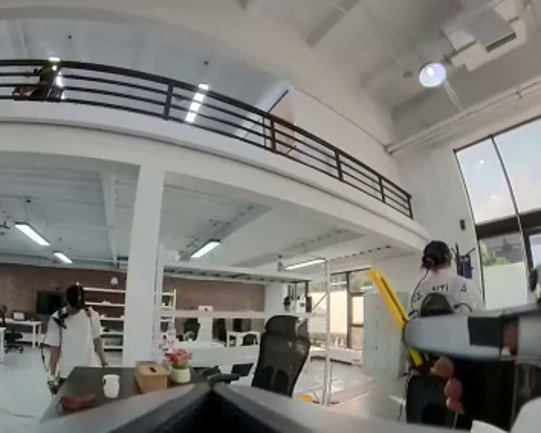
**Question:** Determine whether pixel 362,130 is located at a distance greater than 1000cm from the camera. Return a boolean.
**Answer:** False

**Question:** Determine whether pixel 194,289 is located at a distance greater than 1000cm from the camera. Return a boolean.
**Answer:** False

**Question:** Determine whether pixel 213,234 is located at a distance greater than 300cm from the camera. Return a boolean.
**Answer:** True

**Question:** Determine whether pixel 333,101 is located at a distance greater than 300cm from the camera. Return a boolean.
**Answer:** True

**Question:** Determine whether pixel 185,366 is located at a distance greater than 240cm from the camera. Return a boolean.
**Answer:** False

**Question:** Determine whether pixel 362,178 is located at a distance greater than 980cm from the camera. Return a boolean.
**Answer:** False

